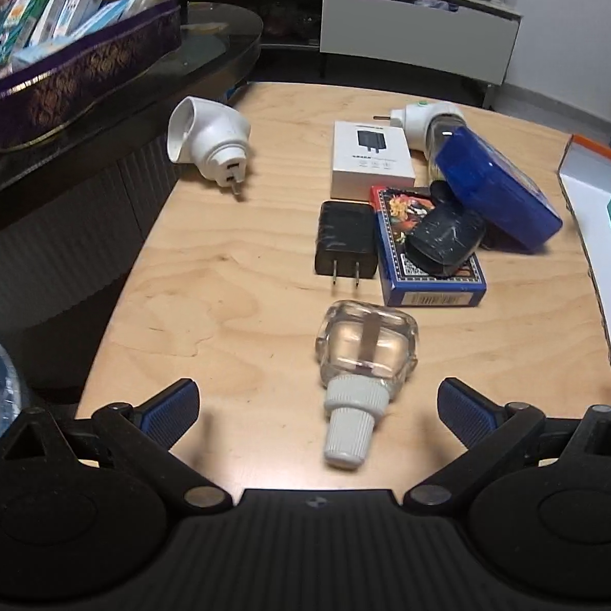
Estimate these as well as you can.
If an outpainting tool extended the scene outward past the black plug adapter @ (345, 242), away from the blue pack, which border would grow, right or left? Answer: left
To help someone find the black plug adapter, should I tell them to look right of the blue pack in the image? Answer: no
